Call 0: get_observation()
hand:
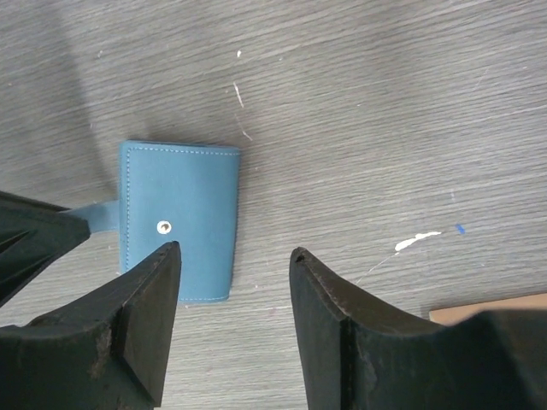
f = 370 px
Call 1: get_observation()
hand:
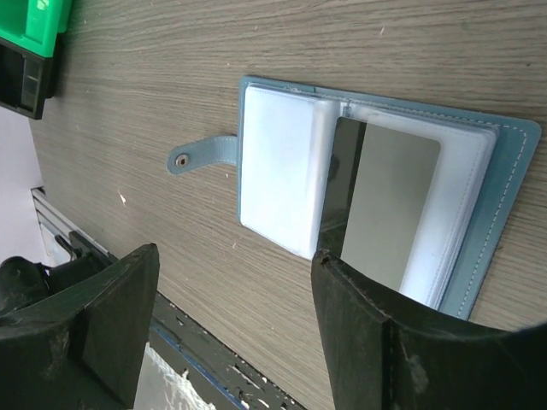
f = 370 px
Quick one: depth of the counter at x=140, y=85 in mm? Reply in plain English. Somewhere near 320mm.
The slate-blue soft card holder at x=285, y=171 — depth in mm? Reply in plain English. Close to 223mm.
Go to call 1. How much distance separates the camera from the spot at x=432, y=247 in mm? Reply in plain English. The camera is 173mm from the spot at x=432, y=247.
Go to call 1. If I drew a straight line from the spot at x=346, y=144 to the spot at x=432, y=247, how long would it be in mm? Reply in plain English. Roughly 63mm.
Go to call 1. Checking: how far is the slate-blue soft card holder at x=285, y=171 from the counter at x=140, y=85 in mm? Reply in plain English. roughly 180mm
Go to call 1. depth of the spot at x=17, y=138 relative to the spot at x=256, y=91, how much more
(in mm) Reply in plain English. The spot at x=17, y=138 is 419mm farther back.
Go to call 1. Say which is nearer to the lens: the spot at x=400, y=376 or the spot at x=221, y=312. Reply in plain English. The spot at x=400, y=376 is nearer the lens.
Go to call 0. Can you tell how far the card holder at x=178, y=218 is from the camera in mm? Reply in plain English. Depth: 226mm.
